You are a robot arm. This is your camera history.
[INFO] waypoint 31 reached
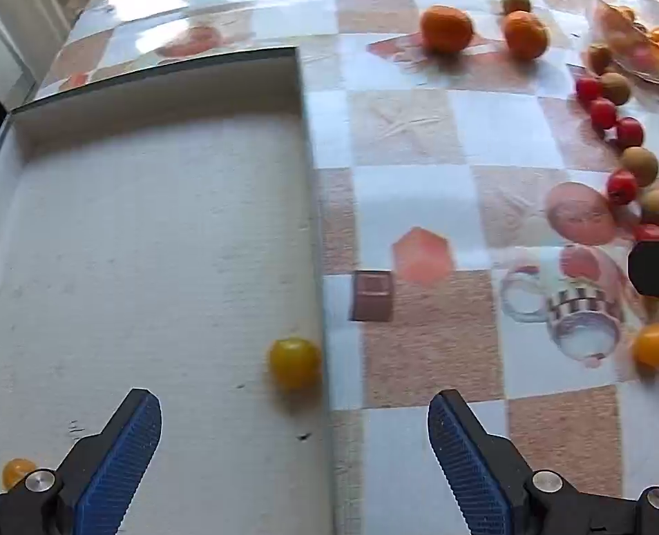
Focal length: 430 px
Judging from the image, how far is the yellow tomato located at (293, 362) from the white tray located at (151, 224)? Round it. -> approximately 11 cm
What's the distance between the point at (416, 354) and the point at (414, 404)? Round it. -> approximately 2 cm
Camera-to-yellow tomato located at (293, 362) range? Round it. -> approximately 17 cm
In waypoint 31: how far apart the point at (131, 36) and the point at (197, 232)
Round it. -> approximately 23 cm
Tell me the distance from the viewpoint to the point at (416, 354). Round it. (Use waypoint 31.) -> approximately 19 cm
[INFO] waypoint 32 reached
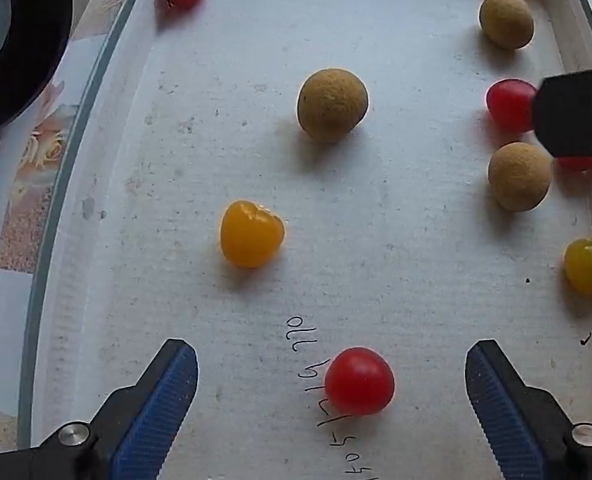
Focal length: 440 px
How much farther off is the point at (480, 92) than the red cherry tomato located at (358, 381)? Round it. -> approximately 5 cm
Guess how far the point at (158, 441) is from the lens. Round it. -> approximately 9 cm
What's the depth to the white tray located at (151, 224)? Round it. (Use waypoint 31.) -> approximately 22 cm
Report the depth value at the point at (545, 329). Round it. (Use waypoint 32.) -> approximately 14 cm
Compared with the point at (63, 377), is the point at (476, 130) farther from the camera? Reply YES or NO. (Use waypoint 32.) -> YES
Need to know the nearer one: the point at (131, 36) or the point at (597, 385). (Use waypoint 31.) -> the point at (597, 385)
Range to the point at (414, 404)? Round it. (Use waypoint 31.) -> approximately 18 cm
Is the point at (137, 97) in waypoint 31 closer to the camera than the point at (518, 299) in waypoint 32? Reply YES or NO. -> NO
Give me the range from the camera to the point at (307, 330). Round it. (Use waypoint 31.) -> approximately 19 cm
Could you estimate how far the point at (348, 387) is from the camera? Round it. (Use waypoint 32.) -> approximately 13 cm
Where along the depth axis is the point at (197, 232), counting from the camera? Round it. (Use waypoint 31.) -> approximately 21 cm
